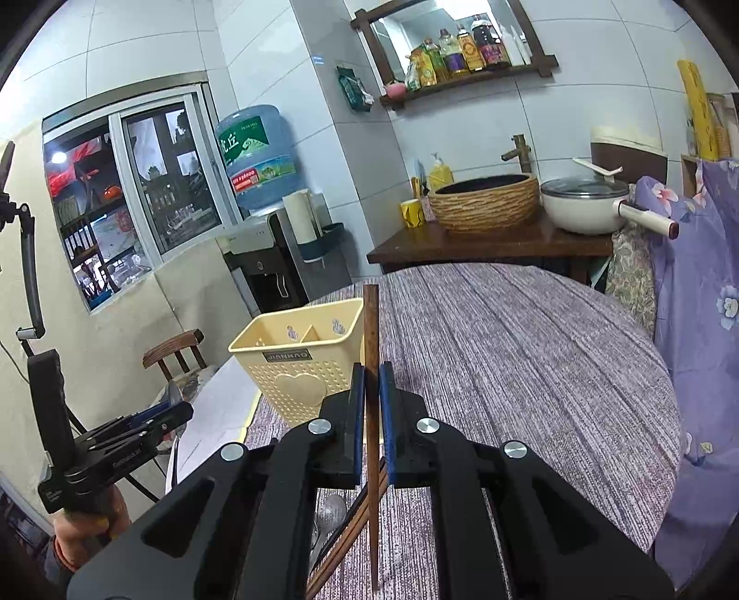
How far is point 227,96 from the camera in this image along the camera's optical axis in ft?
3.109

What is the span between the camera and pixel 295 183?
38.43 inches

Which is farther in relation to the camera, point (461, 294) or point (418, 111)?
point (418, 111)

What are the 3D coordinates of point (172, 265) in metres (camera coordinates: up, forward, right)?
(0.120, 0.866, -0.737)

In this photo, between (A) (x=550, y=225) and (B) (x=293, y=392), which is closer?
(B) (x=293, y=392)

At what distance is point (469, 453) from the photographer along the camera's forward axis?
0.061m

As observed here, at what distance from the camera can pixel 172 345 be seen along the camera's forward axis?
2.497 feet

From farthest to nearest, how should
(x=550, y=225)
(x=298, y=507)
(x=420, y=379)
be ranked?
(x=550, y=225) > (x=420, y=379) > (x=298, y=507)

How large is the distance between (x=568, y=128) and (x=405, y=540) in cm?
123.1

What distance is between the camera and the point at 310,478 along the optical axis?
0.055 meters

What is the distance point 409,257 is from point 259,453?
85.6 centimetres

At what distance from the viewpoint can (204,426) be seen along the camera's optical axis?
385 mm

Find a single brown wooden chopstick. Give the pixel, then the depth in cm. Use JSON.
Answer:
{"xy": [371, 323], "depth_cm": 11.3}

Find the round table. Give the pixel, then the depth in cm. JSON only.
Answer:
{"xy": [508, 351], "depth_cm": 35.6}

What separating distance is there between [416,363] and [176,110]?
1.358m

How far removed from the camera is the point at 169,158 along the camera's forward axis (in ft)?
2.840

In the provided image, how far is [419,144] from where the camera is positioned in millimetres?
1102

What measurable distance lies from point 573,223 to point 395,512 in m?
0.727

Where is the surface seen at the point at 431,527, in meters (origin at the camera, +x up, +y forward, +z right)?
(-0.202, 0.185, 0.054)
